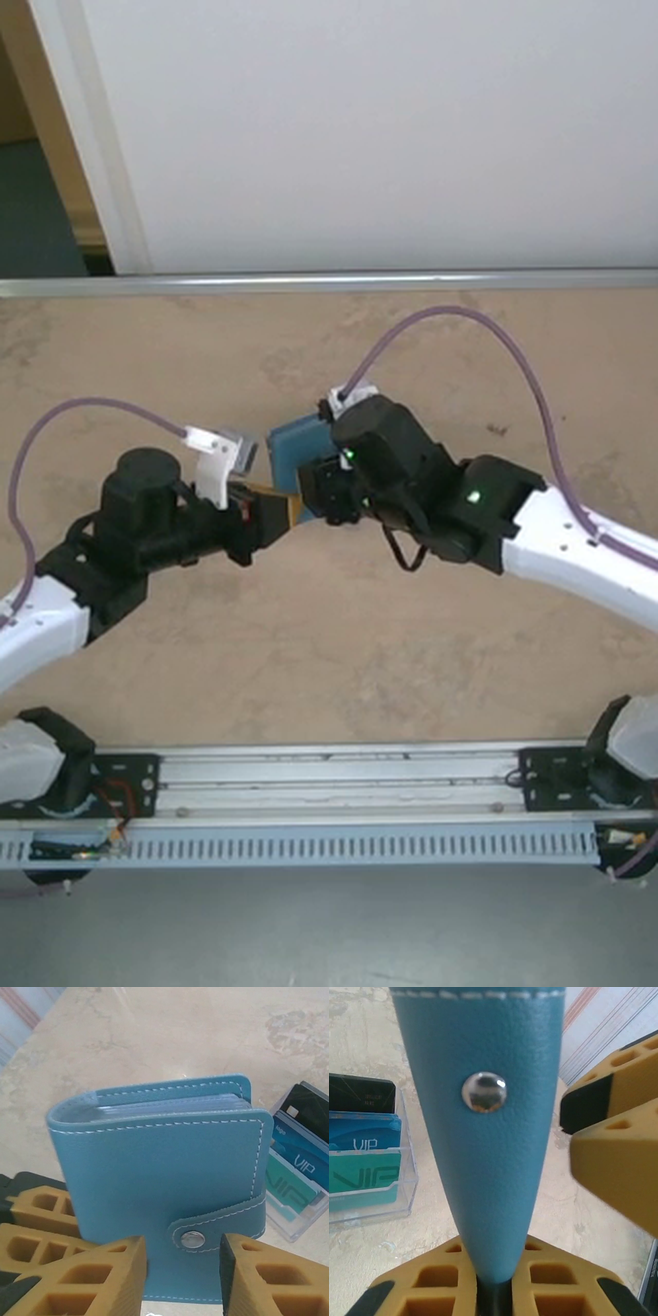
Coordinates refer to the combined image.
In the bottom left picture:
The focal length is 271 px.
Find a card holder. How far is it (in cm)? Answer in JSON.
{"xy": [164, 1192], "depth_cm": 9.4}
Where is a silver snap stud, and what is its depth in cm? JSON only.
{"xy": [191, 1239], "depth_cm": 10.2}
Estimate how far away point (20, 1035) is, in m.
0.589
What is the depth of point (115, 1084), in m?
0.433
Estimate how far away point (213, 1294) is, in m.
0.122
